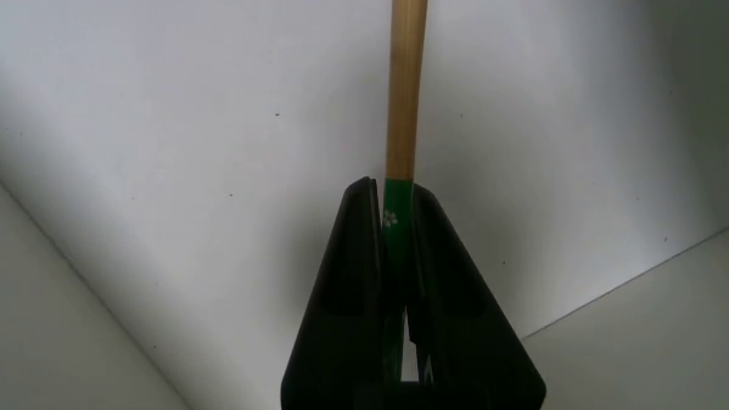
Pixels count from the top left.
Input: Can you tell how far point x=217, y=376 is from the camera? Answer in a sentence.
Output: In camera coordinates, point x=217, y=376 has a depth of 18.9 centimetres.
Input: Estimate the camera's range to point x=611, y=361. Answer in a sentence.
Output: The camera's distance to point x=611, y=361 comes out to 16.0 centimetres.
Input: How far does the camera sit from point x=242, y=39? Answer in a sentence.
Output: Point x=242, y=39 sits 15.3 centimetres from the camera.
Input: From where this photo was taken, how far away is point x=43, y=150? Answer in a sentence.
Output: In camera coordinates, point x=43, y=150 has a depth of 15.8 centimetres.
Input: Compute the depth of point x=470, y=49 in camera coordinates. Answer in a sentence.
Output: The distance from the camera to point x=470, y=49 is 16.2 centimetres.
